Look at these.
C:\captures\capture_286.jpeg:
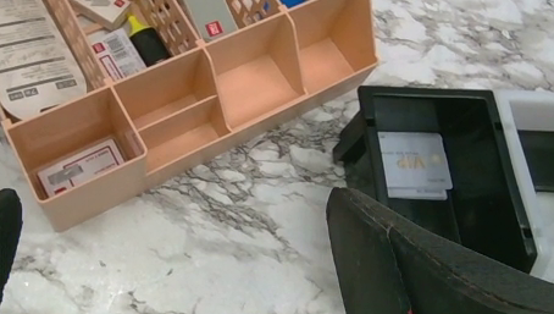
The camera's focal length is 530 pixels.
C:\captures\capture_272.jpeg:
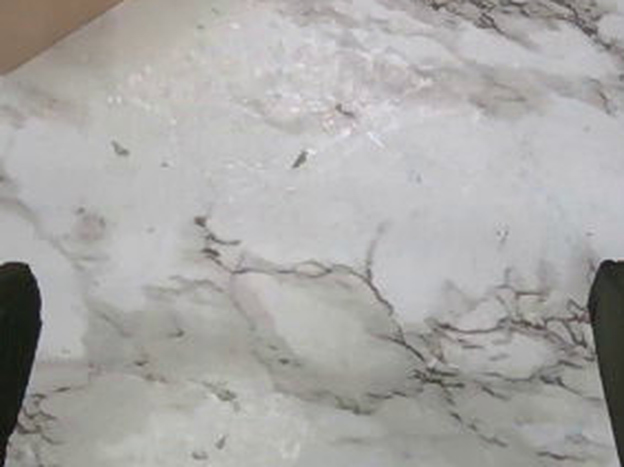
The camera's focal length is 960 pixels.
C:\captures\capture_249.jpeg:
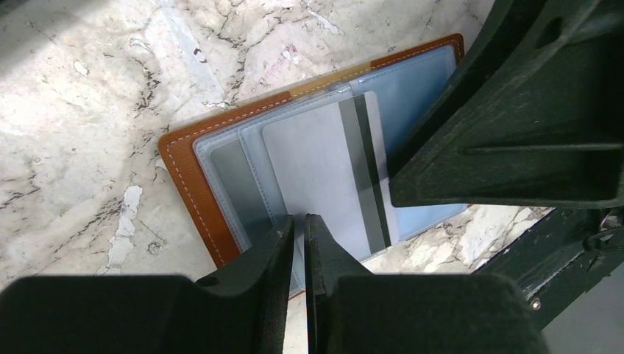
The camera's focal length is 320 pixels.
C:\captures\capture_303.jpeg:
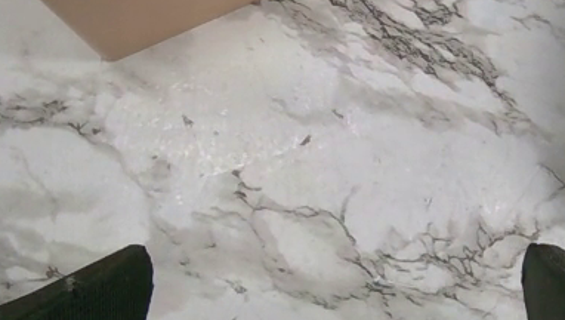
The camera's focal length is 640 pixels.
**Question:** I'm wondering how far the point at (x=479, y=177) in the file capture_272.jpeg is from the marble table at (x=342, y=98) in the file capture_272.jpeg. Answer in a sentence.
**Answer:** It comes to 4.7 cm.

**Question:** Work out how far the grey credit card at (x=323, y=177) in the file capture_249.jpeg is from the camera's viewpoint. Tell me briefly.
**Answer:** Roughly 14.9 cm from the viewpoint.

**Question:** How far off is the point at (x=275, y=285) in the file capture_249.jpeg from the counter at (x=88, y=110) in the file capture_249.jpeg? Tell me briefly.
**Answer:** About 9.5 cm, straight-line.

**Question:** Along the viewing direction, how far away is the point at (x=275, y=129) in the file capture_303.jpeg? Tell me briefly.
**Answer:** Depth: 30.5 cm.

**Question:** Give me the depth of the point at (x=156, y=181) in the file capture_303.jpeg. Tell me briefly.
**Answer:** About 30.3 cm.

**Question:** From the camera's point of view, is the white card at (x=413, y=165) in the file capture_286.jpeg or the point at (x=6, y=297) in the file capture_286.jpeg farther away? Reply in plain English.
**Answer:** Looks like the white card at (x=413, y=165) in the file capture_286.jpeg.

